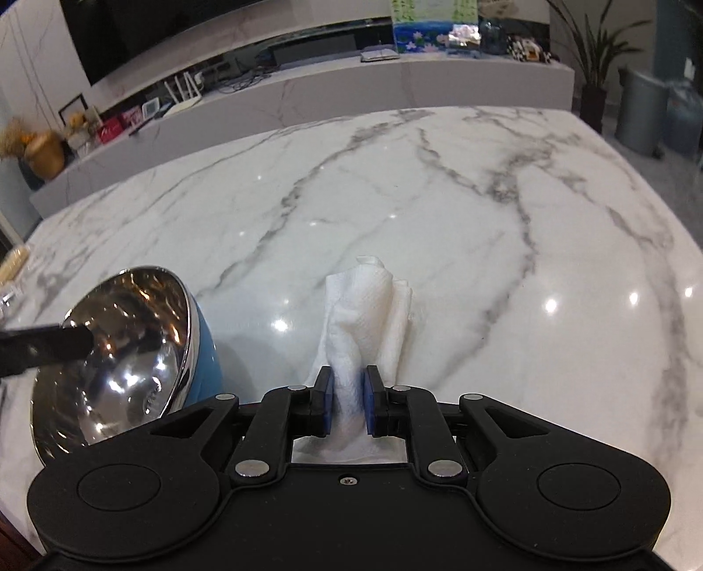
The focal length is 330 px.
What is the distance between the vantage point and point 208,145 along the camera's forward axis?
1323 millimetres

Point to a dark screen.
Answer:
(175, 30)

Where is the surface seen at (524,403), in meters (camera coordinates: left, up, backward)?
(-0.092, -0.056, -0.149)

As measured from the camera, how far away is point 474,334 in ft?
0.595

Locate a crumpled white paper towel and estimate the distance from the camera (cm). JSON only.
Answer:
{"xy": [369, 307], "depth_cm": 13.9}

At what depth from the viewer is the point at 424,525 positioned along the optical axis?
42 millimetres

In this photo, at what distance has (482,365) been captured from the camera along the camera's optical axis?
168 mm

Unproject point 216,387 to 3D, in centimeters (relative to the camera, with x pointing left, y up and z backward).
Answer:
(6.0, -4.1, -13.6)

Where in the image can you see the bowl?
[119, 352]

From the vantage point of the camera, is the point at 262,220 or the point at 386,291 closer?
the point at 386,291

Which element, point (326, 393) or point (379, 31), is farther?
point (379, 31)

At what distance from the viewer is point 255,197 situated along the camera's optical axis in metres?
0.322

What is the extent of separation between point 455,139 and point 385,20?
1.287 m

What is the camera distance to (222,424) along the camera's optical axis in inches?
2.85

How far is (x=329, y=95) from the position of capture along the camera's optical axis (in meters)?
1.161

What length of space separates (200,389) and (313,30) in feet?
5.250

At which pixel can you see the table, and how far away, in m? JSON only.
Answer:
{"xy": [483, 220], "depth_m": 0.241}

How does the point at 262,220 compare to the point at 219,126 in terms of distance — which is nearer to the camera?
the point at 262,220

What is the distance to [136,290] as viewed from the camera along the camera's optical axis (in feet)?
0.520

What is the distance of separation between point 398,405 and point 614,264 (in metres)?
0.216

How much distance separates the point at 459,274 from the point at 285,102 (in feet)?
4.284
